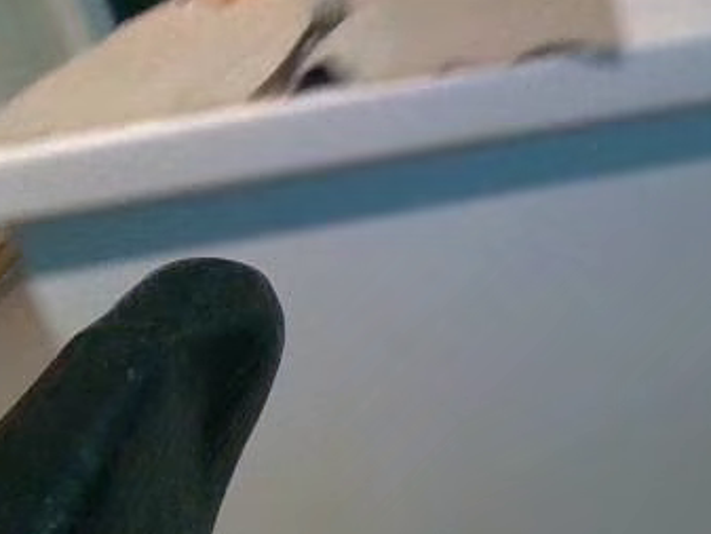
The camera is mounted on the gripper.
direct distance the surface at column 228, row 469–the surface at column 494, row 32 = 40.2 centimeters.
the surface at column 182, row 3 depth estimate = 76.8 centimeters.
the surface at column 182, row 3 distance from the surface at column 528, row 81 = 46.0 centimeters.
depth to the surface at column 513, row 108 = 40.5 centimeters.
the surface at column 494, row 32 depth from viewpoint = 46.0 centimeters.
